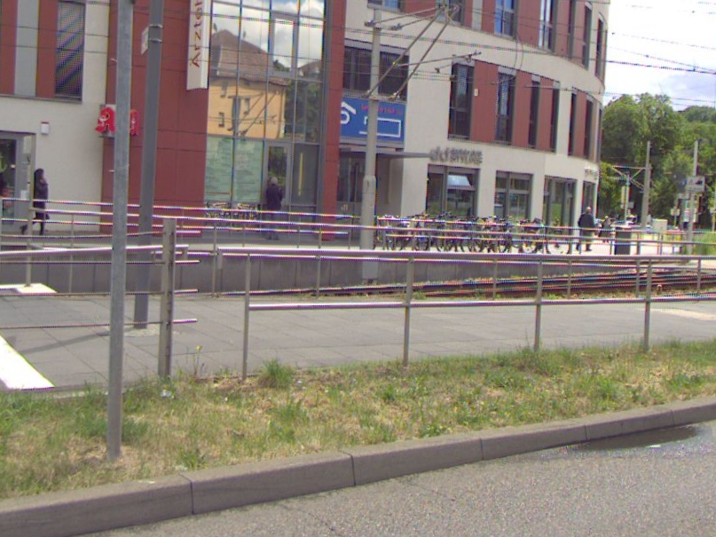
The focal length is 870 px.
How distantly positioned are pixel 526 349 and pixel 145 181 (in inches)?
146

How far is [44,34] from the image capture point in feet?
76.3

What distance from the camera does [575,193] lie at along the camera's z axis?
42.6 meters

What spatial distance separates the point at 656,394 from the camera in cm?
688

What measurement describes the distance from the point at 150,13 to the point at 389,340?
3.58m

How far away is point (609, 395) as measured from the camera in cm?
676

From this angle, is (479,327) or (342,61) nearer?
(479,327)

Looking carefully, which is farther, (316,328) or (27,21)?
(27,21)

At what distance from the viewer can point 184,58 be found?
24537mm

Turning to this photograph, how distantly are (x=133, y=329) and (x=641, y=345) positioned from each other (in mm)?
4781

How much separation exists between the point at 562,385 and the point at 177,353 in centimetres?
302

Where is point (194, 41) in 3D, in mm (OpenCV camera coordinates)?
(-4601, -6146, 23976)

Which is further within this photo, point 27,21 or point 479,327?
point 27,21

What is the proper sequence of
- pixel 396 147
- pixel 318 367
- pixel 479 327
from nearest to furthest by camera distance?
pixel 318 367, pixel 479 327, pixel 396 147

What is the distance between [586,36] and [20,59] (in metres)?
28.2

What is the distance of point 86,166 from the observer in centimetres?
2434

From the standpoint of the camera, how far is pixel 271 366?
6.40 meters

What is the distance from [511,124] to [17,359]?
31424mm

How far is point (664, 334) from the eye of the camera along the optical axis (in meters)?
9.35

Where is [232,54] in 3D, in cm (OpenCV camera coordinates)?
(-380, -622, 2599)

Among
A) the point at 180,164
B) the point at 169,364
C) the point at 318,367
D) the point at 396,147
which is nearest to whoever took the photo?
the point at 169,364

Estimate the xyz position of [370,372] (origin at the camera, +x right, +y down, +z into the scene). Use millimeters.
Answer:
(72, 741, 6646)

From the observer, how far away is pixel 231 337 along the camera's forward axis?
7.47 m
